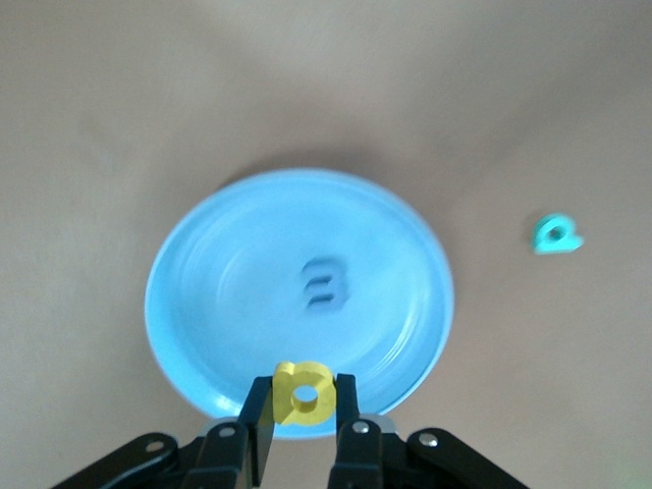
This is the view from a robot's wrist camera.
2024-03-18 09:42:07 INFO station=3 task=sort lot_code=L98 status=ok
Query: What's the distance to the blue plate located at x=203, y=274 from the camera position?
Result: approximately 25.6 cm
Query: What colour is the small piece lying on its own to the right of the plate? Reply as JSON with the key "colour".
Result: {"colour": "turquoise"}
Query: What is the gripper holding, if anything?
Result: It is holding a small yellow piece with a round hole through it.
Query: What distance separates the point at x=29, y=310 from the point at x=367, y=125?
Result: approximately 25.5 cm
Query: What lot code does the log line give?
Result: The lot code in the log line is L98.
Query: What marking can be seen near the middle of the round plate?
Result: There is a small raised or pressed mark with a few short, dark lines near its middle.
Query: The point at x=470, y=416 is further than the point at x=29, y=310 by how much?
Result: approximately 6.8 cm
